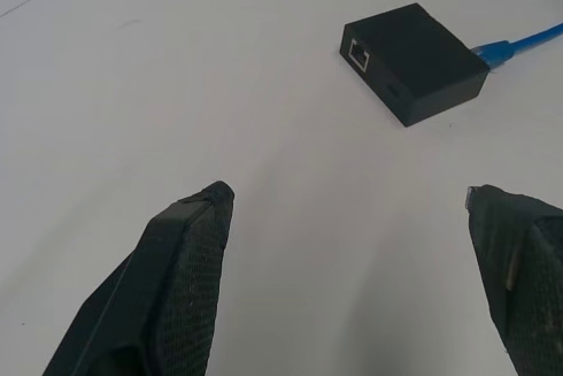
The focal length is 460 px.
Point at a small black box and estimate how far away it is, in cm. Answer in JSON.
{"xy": [417, 67], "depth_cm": 20.1}
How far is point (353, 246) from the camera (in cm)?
16.3
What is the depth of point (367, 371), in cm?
13.9
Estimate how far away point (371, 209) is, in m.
0.174
